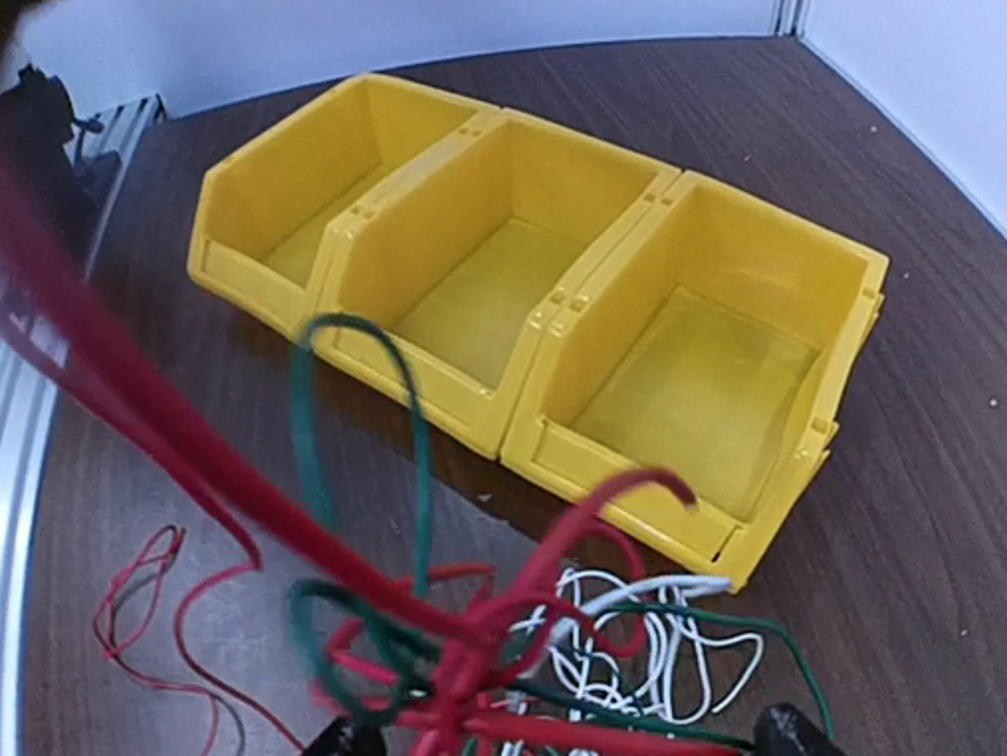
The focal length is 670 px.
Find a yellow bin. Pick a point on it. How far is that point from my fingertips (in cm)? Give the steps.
Where the fingertips would meet: at (569, 747), depth ≈ 9.2 cm
Yellow bin: at (700, 356), depth ≈ 36.9 cm
Forward = object depth - fingertip depth = 36.9 - 9.2 = 27.7 cm
Right of the fingertips ≈ 7.7 cm
Down from the fingertips ≈ -7.1 cm
Total distance = √(forward² + right² + down²) = √(27.7² + 7.7² + (-7.1)²) = 29.6 cm
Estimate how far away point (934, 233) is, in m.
0.45
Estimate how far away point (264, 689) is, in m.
0.26
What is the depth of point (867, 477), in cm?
32.5
